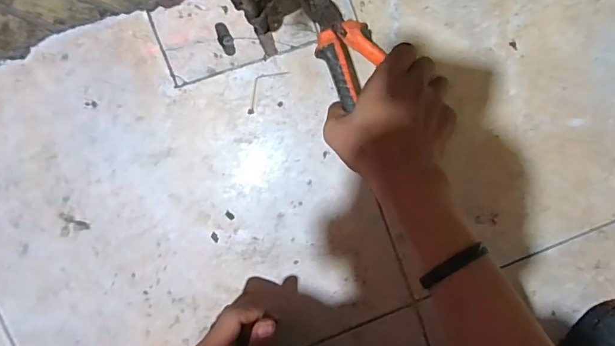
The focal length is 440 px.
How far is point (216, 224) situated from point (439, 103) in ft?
0.88

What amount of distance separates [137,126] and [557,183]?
0.46 metres

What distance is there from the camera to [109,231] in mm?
499

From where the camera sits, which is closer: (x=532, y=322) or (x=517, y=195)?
(x=532, y=322)

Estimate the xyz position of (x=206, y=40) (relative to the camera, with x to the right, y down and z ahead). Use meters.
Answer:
(-0.099, -0.137, 0.477)

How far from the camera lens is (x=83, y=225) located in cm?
50.0

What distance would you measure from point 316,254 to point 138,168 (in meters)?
0.20

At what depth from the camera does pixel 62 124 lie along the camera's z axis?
48.7 cm

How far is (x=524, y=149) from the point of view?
47.5 centimetres

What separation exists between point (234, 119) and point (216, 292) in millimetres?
187

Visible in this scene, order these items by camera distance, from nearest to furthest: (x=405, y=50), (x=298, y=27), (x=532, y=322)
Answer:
1. (x=532, y=322)
2. (x=405, y=50)
3. (x=298, y=27)

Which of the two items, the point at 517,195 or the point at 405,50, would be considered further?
the point at 517,195

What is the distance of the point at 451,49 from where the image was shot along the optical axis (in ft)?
1.55

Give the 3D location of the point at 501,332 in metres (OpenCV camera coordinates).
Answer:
(0.132, 0.108, 0.284)

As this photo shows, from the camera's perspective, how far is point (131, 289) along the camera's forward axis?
1.655 feet

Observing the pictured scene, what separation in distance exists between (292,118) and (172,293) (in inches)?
8.89

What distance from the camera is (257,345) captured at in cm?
40.1

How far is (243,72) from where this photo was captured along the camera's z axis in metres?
0.48

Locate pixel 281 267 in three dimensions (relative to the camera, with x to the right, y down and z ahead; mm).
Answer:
(-24, 103, 498)

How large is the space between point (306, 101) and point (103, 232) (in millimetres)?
249

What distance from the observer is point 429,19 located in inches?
18.44

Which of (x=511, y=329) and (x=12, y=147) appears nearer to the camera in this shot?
(x=511, y=329)

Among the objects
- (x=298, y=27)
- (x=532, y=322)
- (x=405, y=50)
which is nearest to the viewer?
(x=532, y=322)
